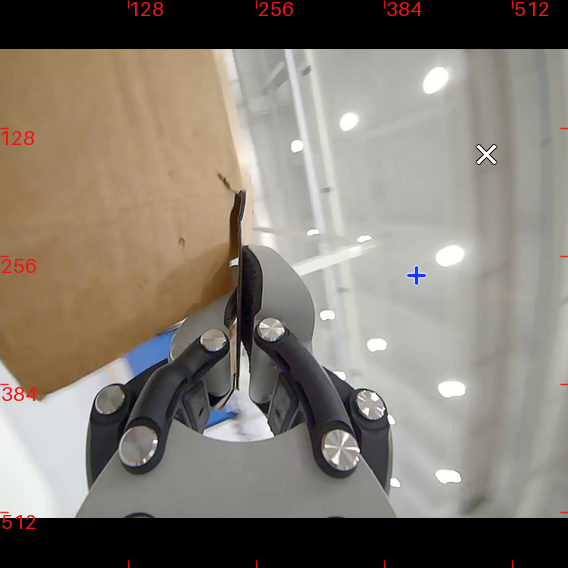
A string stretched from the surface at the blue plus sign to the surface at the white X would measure 5.2 ft.
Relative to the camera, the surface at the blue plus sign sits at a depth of 12.4 ft.
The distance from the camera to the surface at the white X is 9.4 ft.
